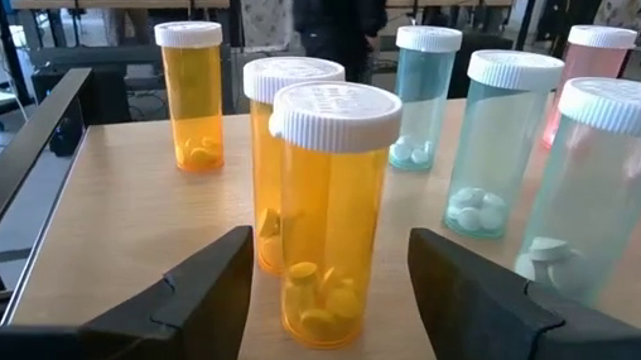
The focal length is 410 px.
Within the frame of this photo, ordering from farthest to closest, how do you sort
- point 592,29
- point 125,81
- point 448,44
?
1. point 125,81
2. point 592,29
3. point 448,44

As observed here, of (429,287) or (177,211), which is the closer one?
(429,287)

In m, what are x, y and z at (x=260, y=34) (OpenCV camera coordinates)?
(-0.617, -1.485, 4.141)

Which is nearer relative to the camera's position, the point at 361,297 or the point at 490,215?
the point at 361,297

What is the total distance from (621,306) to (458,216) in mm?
52

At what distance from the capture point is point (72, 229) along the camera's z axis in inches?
5.56

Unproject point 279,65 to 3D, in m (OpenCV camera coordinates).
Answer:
(-0.011, -0.031, 0.108)

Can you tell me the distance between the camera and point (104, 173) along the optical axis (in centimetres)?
17.8

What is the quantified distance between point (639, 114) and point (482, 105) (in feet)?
0.145

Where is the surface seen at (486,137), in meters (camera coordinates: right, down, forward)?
(0.053, -0.014, 0.134)

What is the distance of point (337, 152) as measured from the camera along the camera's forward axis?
75 millimetres

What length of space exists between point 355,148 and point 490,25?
12.584 feet

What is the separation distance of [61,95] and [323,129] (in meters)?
0.158

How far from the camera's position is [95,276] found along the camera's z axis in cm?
12.1

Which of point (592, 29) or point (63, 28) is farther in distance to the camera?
point (63, 28)

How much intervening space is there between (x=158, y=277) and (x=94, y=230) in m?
0.038

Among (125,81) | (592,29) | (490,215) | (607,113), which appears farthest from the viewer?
(125,81)

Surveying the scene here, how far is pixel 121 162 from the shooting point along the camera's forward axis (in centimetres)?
18.9

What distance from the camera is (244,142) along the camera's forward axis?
21.8 cm

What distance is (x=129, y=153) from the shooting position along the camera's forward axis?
198 mm

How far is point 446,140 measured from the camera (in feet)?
0.762

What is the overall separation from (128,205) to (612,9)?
514.7cm

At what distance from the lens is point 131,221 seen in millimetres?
147
